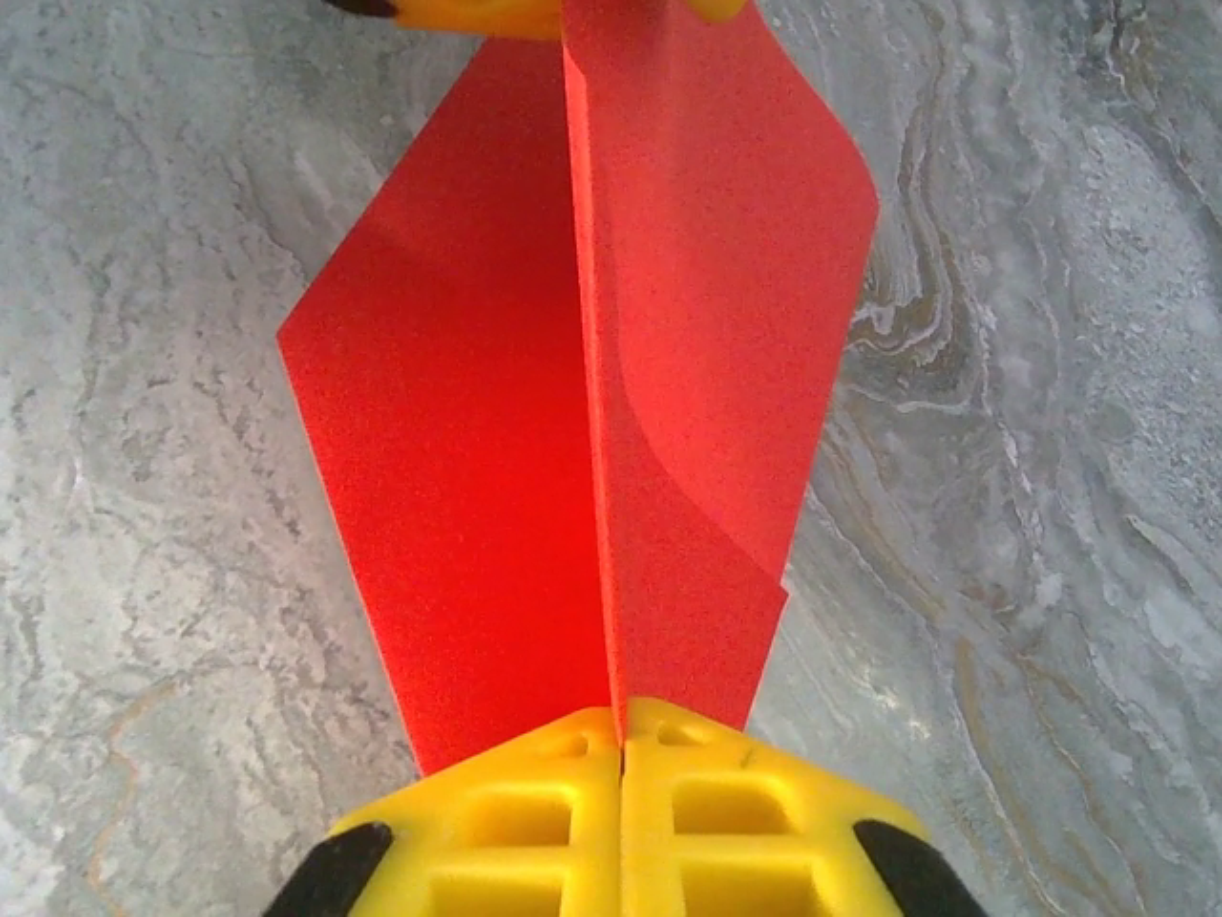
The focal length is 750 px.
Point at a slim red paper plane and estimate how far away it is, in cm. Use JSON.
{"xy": [562, 354], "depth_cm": 13.6}
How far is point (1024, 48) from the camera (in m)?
0.221
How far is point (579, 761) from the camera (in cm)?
7.5
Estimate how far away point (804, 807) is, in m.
0.066
